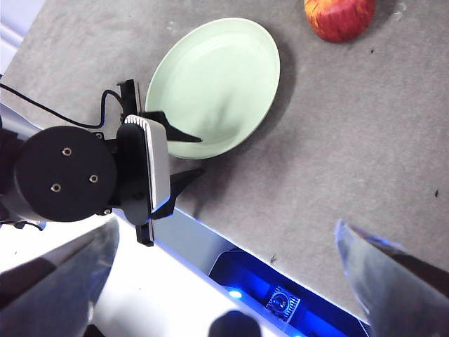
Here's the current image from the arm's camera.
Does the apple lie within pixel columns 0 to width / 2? No
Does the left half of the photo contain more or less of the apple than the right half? Less
